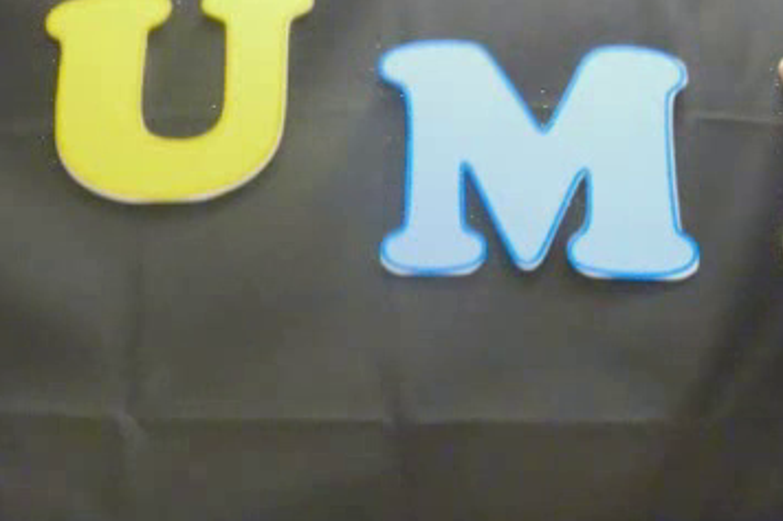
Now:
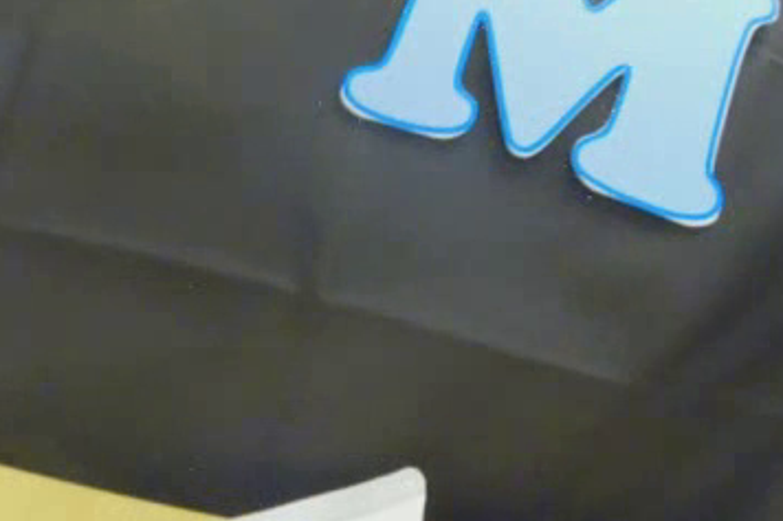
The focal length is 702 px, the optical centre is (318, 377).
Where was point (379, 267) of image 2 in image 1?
[451, 383]
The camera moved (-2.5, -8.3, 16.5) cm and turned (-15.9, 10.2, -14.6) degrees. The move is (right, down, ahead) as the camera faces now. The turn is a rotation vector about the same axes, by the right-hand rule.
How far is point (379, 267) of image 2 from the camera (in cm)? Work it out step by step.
Match in image 1: (451, 383)
Lens distortion: too large to triangulate
Depth ~ 70.7 cm
